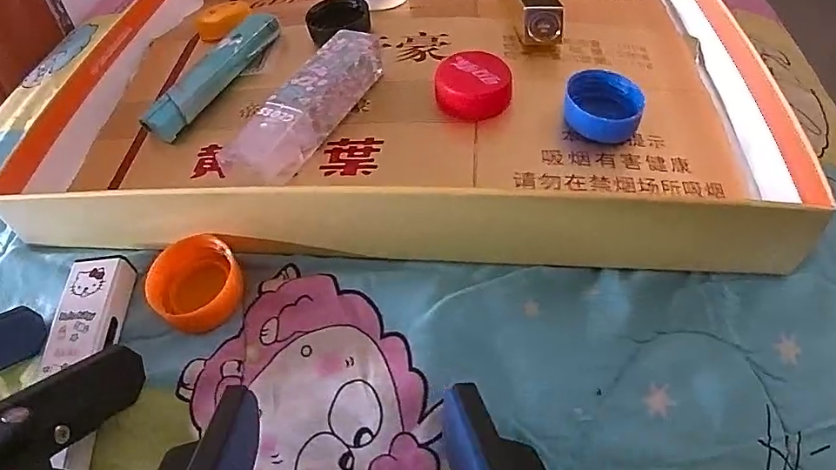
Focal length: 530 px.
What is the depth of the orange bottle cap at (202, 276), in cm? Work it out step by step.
Real size ≈ 3.1 cm
Edge pixels: (162, 317), (230, 249)
Apparent size = sqrt((230 - 162)^2 + (317 - 249)^2) = 96 px
Distance = focal length * real size / apparent size = 530 * 3.1 / 96 = 17.1 cm
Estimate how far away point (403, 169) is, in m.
0.184
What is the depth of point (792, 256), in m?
0.123
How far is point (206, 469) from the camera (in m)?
0.087
